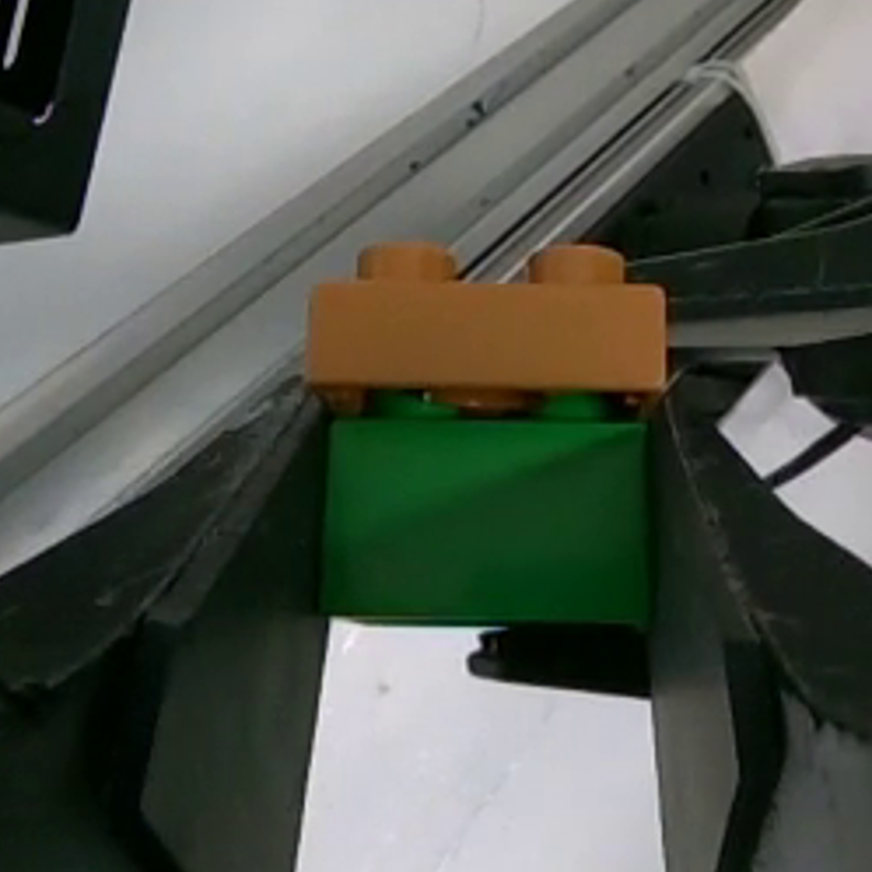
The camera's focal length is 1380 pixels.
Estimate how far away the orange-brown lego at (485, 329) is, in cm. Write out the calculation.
Real size ≈ 3.2 cm
Opposite edges: (309, 329), (663, 329)
Size in pixels = 663 − 309 = 354 px
Distance from the camera = focal length × real size / size in pixels = 1380 × 3.2 / 354 = 12.5 cm
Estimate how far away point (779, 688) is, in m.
0.073
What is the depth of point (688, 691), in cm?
10.3
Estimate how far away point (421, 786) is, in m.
0.451
